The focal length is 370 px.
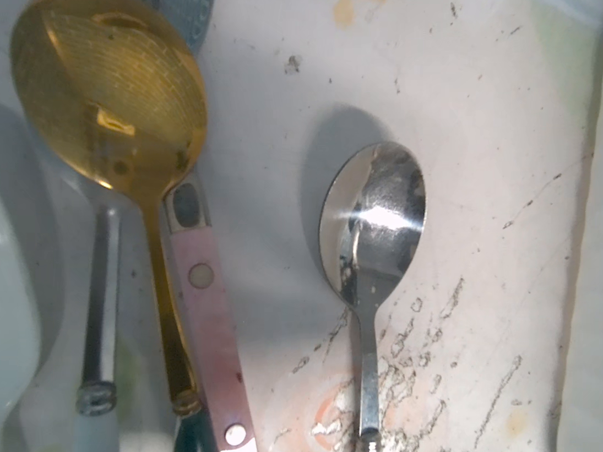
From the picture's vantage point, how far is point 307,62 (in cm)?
11.8

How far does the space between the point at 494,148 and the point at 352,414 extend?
106mm

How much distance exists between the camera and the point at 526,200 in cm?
14.4

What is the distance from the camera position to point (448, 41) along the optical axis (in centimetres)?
13.1

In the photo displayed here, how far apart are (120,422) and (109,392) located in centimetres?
1.9

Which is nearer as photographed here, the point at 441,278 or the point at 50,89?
the point at 50,89

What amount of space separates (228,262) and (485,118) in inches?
4.11

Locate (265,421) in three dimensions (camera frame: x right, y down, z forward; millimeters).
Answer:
(-12, 61, 119)

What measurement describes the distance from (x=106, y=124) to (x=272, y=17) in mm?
56

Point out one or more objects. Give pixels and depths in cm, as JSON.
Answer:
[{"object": "pink-handled utensil", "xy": [207, 317], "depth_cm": 10.2}, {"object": "green handle", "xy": [108, 87], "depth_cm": 8.9}, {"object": "silver spoon", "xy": [374, 218], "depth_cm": 10.5}]

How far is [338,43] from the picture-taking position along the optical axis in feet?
0.395

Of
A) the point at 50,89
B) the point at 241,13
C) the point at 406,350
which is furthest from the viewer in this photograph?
the point at 406,350

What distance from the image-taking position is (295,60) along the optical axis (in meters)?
0.117

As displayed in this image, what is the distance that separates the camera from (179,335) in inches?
3.87

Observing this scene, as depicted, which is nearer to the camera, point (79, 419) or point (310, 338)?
point (79, 419)

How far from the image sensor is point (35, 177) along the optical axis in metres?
0.099

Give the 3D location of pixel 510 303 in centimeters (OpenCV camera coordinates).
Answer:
(8.6, 3.0, 14.5)

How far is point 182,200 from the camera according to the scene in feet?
0.327
